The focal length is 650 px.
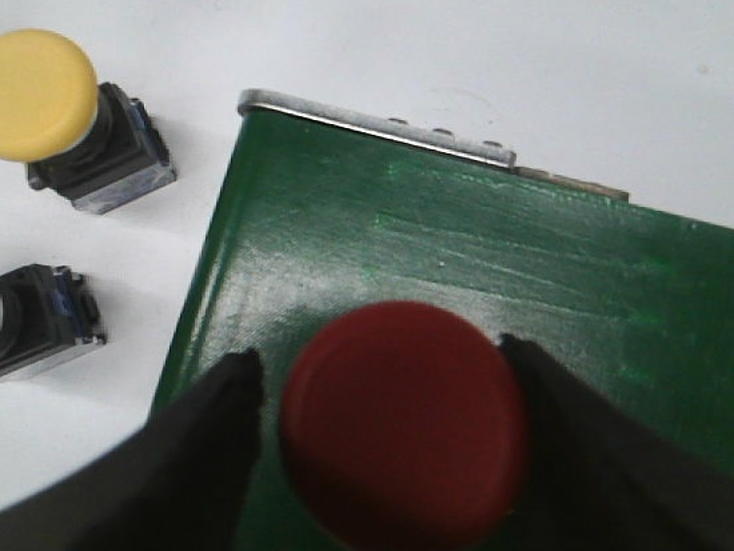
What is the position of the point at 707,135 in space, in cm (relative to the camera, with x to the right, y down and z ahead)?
(13.2, -5.4, 25.2)

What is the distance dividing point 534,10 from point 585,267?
134 millimetres

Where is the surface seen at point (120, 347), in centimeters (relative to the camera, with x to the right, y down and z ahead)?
(-9.1, 2.6, 24.5)

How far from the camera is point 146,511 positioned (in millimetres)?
77

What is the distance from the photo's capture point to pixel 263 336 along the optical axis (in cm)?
17.6

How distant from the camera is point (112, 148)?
0.697 feet

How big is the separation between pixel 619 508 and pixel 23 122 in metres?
0.17

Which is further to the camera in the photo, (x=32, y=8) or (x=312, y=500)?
(x=32, y=8)

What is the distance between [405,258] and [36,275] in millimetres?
122

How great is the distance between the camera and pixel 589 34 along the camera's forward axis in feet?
0.85

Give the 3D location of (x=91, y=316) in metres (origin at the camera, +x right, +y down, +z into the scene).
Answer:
(-0.098, 0.015, 0.236)

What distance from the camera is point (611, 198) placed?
0.18m

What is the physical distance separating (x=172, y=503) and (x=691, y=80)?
0.25m

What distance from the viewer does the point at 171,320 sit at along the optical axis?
24.6 centimetres

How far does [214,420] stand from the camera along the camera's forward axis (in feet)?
0.32

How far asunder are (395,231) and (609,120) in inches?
4.89

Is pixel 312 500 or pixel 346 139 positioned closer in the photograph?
pixel 312 500

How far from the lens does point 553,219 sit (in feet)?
0.59

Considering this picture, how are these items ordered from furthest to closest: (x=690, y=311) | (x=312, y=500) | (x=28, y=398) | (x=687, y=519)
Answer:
(x=28, y=398)
(x=690, y=311)
(x=312, y=500)
(x=687, y=519)

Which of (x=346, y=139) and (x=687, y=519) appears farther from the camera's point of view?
(x=346, y=139)

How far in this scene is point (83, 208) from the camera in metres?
0.24

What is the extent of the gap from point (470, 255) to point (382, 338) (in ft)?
0.27

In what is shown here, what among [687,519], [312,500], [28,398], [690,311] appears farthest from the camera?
[28,398]
